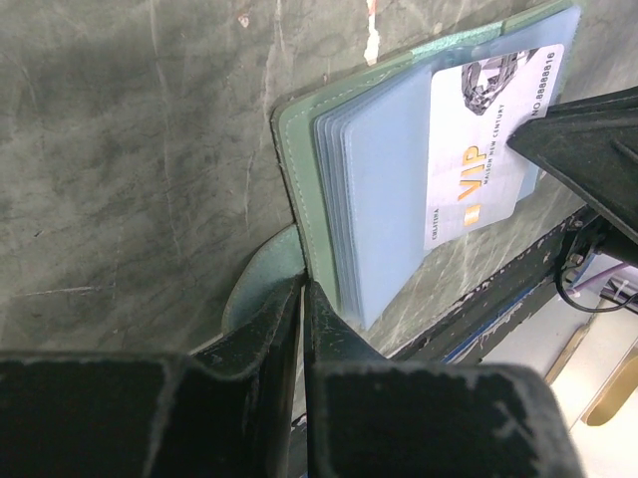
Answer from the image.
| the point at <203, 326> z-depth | 133 millimetres |
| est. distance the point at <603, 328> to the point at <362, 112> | 901 millimetres |
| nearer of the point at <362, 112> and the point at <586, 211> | the point at <362, 112> |
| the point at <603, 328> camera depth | 785 millimetres |
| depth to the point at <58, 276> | 95 millimetres |
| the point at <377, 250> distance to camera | 155 millimetres |
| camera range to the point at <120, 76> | 84 millimetres |
